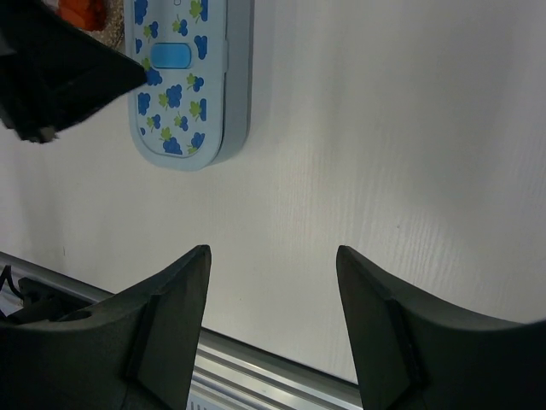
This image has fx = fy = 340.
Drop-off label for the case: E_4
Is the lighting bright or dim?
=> Fairly dim, with soft shadows.
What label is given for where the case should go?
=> E_4
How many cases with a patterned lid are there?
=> There is one case with a patterned lid.
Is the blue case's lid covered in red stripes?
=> No, blue and green shapes.
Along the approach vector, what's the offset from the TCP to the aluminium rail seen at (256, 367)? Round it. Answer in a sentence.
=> The gripper's remaining advance to be level with the aluminium rail seen at (256, 367) is 3 cm.
